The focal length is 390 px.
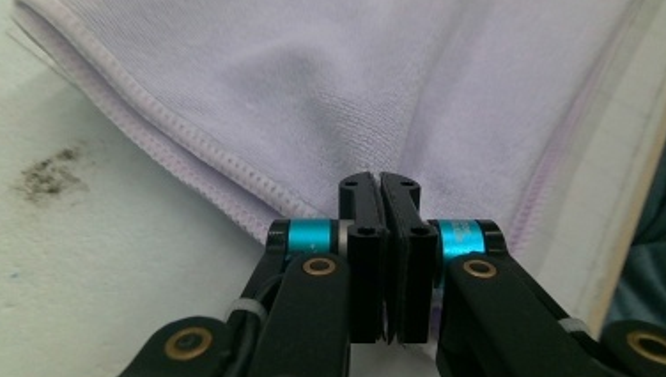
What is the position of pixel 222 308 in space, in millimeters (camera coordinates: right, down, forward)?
(-33, 36, 114)

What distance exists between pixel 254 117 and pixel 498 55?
120mm

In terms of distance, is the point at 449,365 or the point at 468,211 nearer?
the point at 449,365

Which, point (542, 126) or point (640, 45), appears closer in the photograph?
point (542, 126)

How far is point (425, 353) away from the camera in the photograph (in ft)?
0.354

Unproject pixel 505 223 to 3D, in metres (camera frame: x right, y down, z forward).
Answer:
(0.056, 0.011, 0.123)

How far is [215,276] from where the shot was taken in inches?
4.65

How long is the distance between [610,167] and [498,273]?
11.2cm

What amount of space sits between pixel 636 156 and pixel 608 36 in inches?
2.80

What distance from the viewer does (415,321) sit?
0.081 meters

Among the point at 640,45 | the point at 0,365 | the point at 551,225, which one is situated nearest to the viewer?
the point at 0,365

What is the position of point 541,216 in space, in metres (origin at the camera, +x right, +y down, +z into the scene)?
(0.074, 0.010, 0.135)

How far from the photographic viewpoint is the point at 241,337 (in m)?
0.061

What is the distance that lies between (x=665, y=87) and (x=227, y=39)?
7.56 inches

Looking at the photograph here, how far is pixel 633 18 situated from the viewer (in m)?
0.192

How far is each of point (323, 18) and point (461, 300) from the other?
138 mm

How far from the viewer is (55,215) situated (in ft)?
0.407

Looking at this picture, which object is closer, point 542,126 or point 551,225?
point 551,225

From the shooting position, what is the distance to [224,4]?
0.151 metres

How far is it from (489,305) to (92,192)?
12.6 centimetres

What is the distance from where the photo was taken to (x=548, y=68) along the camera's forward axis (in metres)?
0.173

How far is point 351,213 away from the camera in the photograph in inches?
3.86

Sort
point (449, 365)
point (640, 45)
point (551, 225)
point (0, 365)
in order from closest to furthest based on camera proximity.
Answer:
1. point (449, 365)
2. point (0, 365)
3. point (551, 225)
4. point (640, 45)
